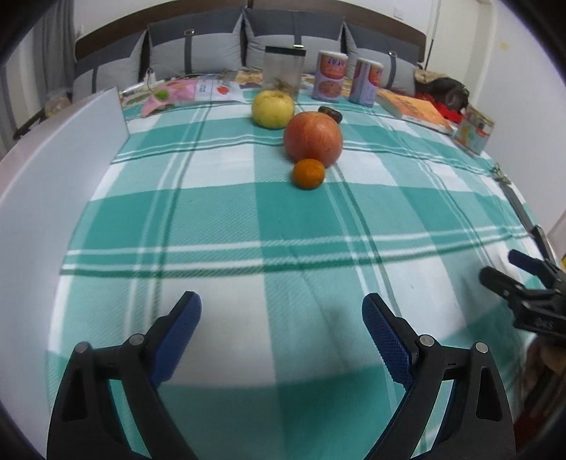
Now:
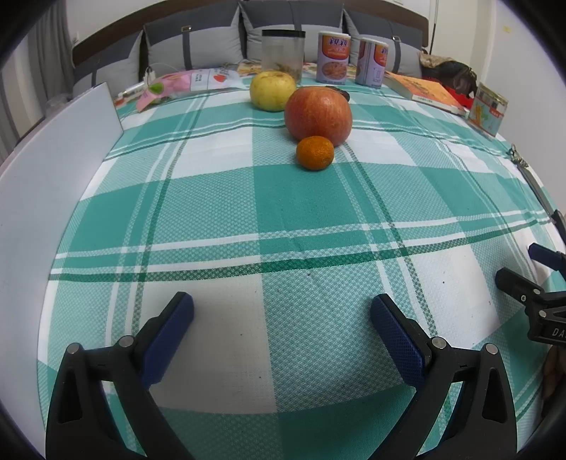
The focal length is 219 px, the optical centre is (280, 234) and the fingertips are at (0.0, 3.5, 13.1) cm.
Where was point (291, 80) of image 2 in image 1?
[290, 101]
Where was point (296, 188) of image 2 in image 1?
[292, 203]
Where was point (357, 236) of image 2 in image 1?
[340, 246]
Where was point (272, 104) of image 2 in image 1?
[272, 122]
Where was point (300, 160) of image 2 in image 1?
[296, 179]
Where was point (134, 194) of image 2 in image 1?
[147, 200]
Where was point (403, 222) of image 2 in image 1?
[380, 236]
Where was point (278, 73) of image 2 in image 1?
[279, 93]
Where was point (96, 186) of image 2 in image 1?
[106, 188]
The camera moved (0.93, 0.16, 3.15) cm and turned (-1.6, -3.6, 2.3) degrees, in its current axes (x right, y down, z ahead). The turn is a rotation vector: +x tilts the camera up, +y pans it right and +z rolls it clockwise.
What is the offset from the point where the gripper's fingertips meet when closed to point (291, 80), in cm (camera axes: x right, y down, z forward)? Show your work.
Same point in image 1: (290, 101)
Lens distortion: too large to triangulate
Depth by eye ≈ 23.5 cm
Right of the camera ≈ 1.5 cm
Down from the camera ≈ -20.1 cm
From the fingertips = (right, down, depth) - fingertips = (1.5, -20.1, 23.5) - (0.0, 3.5, 13.1) = (1.5, -23.6, 10.4) cm
Between the fingers? no
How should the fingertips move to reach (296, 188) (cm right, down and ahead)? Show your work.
Same point in image 1: (292, 203)
Lens distortion: small
Corrected for the turn = (292, 203) rotated by (1.6, 3.6, -2.3) degrees = (305, 196)
Shift in x = 305 - 296 = 9 px, too small to triangulate
Depth by eye ≈ 16.5 cm
Right of the camera = (x - centre x) * depth / focal length = (296 - 280) * 16.5 / 219 = 1.2 cm
Down from the camera = (y - centre y) * depth / focal length = (188 - 234) * 16.5 / 219 = -3.5 cm
From the fingertips = (right, down, depth) - fingertips = (1.2, -3.5, 16.5) - (0.0, 3.5, 13.1) = (1.2, -7.0, 3.4) cm
Between the fingers? no
